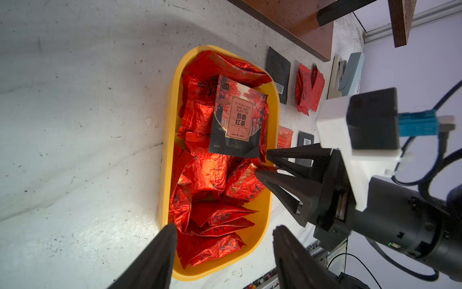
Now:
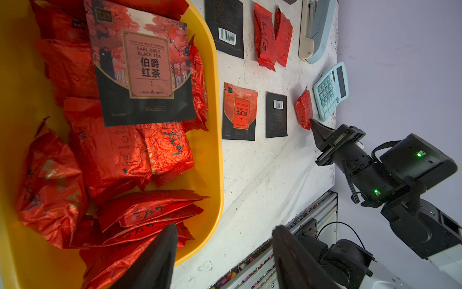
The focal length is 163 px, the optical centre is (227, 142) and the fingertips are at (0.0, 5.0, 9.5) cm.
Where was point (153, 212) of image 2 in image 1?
[225, 218]
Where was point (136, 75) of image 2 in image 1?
[232, 123]
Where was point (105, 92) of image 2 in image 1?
[214, 131]
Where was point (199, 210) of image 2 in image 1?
[252, 223]
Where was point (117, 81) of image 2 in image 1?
[221, 125]
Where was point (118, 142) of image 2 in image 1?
[214, 165]
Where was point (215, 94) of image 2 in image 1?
[274, 139]
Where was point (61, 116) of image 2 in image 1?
[183, 144]
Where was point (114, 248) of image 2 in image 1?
[201, 239]
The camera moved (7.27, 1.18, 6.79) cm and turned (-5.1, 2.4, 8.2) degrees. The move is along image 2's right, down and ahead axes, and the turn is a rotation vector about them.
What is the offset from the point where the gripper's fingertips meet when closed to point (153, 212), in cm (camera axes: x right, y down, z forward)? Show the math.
In image 1: (225, 218)
Lens distortion: small
Without the rotation = (225, 218) rotated by (5.1, -2.4, -8.2) degrees = (228, 201)
Parallax in x = 228 - 153 = 75 px
Pixels from centre = 228 - 227 = 1 px
Depth = (focal length · move right - pixels from centre · move ahead) / parallax = (163 · 7.27 - 1 · 6.79) / 75 = (1185.01 - 6.79) / 75 = 1178.22 / 75 = 15.7 cm
Right of the camera ≈ -7.1 cm
Down from the camera ≈ 6.4 cm
From the fingertips = (right, down, depth) - fingertips = (-7.1, 6.4, 15.7) - (0.0, 5.0, 9.5) = (-7.1, 1.4, 6.2) cm
Would closing now pinch that exact spot? no
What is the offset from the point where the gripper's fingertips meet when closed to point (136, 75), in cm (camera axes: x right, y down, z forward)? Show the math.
In image 1: (232, 123)
Lens distortion: small
Without the rotation = (232, 123) rotated by (5.1, -2.4, -8.2) degrees = (221, 108)
Parallax in x = 221 - 136 = 85 px
Pixels from centre = 221 - 227 = -6 px
Depth = (focal length · move right - pixels from centre · move ahead) / parallax = (163 · 7.27 - (-6) · 6.79) / 85 = (1185.01 - (-40.74)) / 85 = 1225.75 / 85 = 14.4 cm
Right of the camera ≈ -8.0 cm
Down from the camera ≈ -5.6 cm
From the fingertips = (right, down, depth) - fingertips = (-8.0, -5.6, 14.4) - (0.0, 5.0, 9.5) = (-8.0, -10.6, 4.9) cm
Would closing now pinch that exact spot? no
